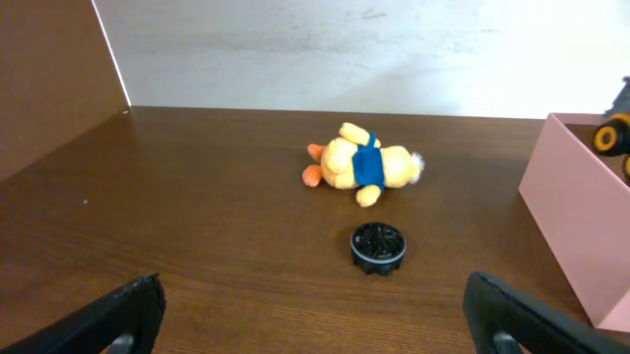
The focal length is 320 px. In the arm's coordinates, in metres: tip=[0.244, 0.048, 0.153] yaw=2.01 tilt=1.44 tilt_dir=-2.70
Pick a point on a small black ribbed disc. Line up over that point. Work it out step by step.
Small black ribbed disc: at (380, 246)
Where the gripper would land: below the image
Gap right in the image ~ 0.056 m
Gap up in the image ~ 0.154 m
Image right, in the arm's axes = (cos(yaw), sin(yaw)) = (cos(2.01), sin(2.01)) = (-0.425, 0.905)
Image up, in the arm's axes = (-sin(yaw), cos(yaw)) = (-0.905, -0.425)
Move = gap right * image right + gap up * image up = 0.056 * (-0.425, 0.905) + 0.154 * (-0.905, -0.425) = (-0.163, -0.015) m
New position = tip + move = (0.244, 0.048) + (-0.163, -0.015) = (0.081, 0.033) m
Distance to move = sqrt((-0.163)**2 + (-0.015)**2) = 0.164 m
Already lined up (within 0.02 m)? 0.164 >= 0.02, so no
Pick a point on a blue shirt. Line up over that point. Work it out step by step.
Blue shirt: at (364, 167)
Where the gripper would land: below the image
Gap right in the image ~ 0.052 m
Gap up in the image ~ 0.256 m
Image right, in the arm's axes = (cos(yaw), sin(yaw)) = (cos(2.01), sin(2.01)) = (-0.425, 0.905)
Image up, in the arm's axes = (-sin(yaw), cos(yaw)) = (-0.905, -0.425)
Move = gap right * image right + gap up * image up = 0.052 * (-0.425, 0.905) + 0.256 * (-0.905, -0.425) = (-0.254, -0.062) m
New position = tip + move = (0.244, 0.048) + (-0.254, -0.062) = (-0.010, -0.014) m
Distance to move = sqrt((-0.254)**2 + (-0.062)**2) = 0.261 m
Already lined up (within 0.02 m)? 0.261 >= 0.02, so no
